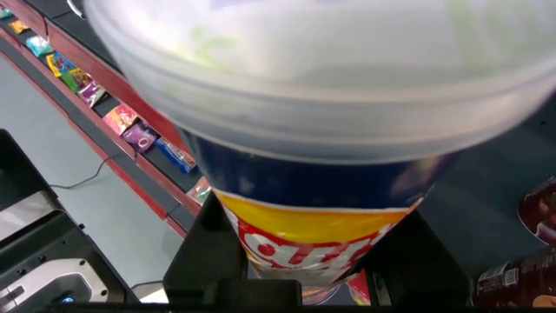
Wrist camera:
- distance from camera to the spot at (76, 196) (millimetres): 1333
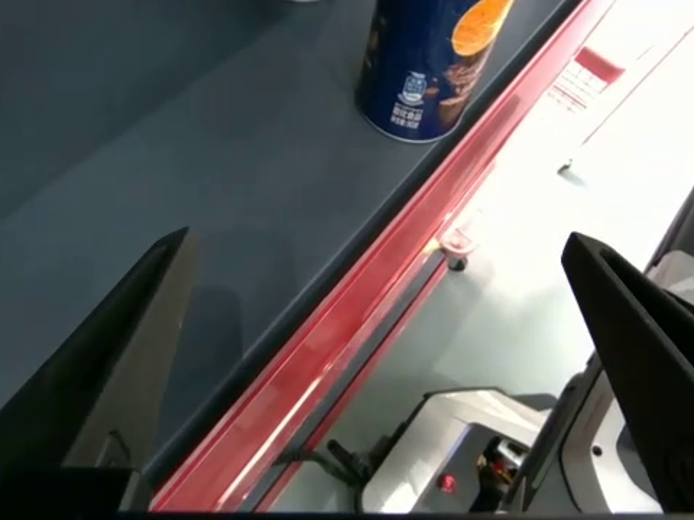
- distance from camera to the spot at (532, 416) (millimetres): 1000
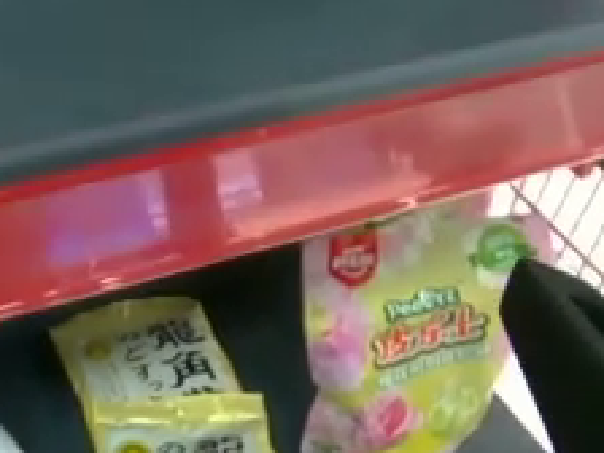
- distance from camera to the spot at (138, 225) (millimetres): 272
